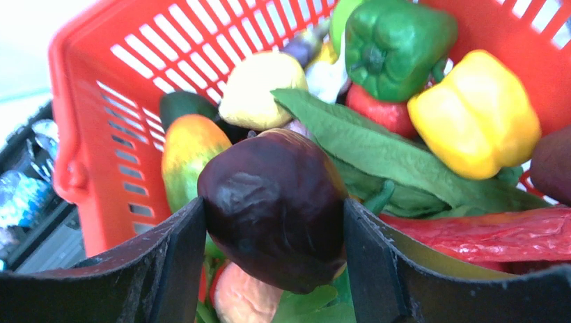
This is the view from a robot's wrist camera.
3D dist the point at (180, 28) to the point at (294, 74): 4.5 inches
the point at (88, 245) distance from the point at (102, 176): 1.9 inches
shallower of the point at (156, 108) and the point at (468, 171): the point at (468, 171)
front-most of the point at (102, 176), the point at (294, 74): the point at (102, 176)
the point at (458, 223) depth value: 7.2 inches
